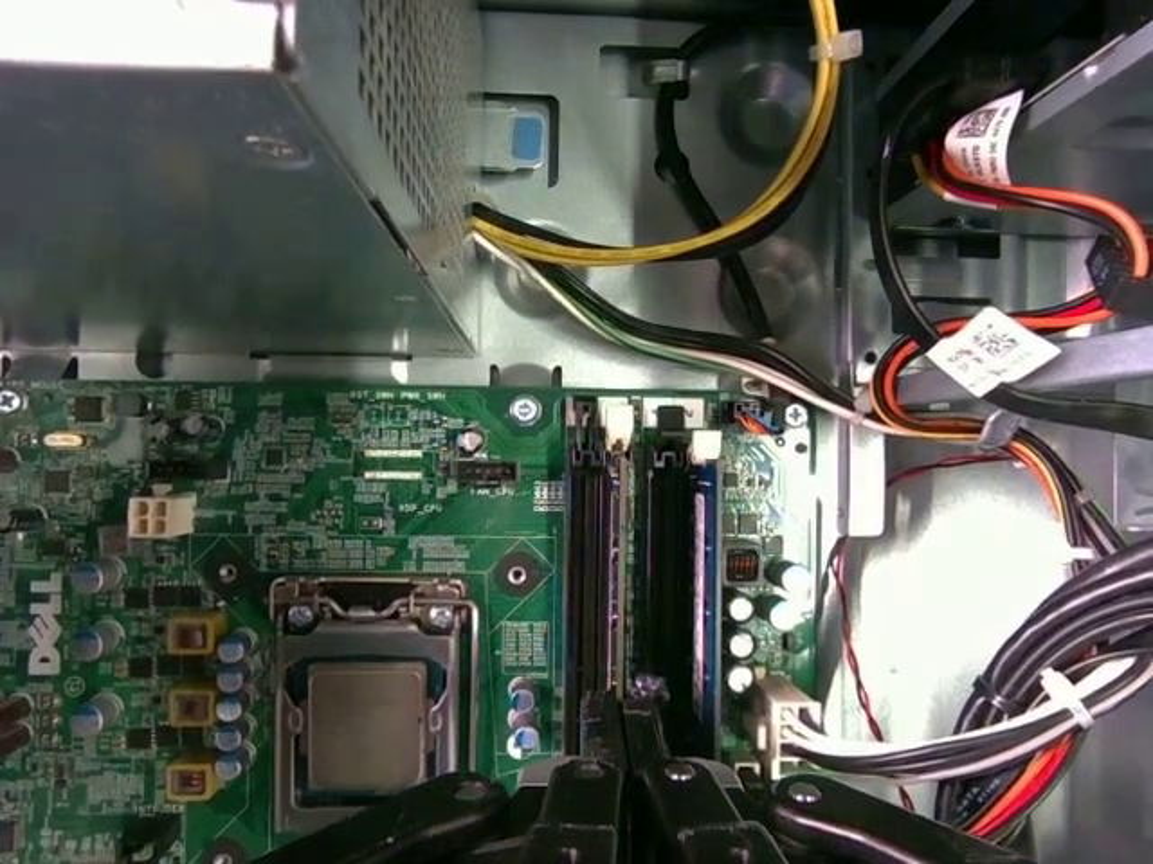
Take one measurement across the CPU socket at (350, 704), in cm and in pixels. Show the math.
True size ≈ 5.1 cm
Opposite edges: (276, 704), (476, 704)
Size in the image = 476 - 276 = 200 px
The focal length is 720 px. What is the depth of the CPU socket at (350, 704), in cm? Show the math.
Depth = focal length * true size / size in the image = 720 * 5.1 / 200 = 18.4 cm
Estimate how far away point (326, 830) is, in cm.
8.5
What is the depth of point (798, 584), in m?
0.186
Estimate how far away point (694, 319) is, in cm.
20.2
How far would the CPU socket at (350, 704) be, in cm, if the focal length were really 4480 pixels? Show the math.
Depth = focal length * true size / size in the image = 4480 * 5.1 / 200 = 114.2 cm
